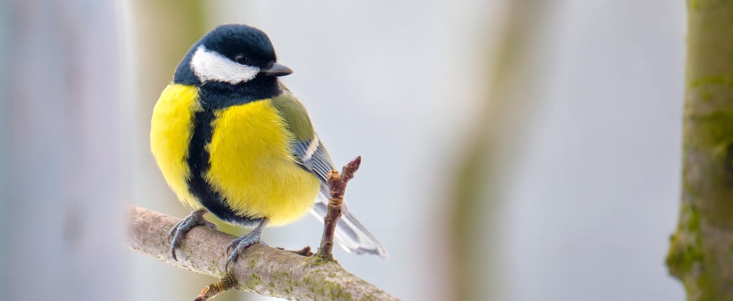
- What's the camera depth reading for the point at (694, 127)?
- Roughly 230mm
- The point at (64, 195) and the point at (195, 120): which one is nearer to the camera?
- The point at (64, 195)
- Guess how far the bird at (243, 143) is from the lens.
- Roughly 333mm
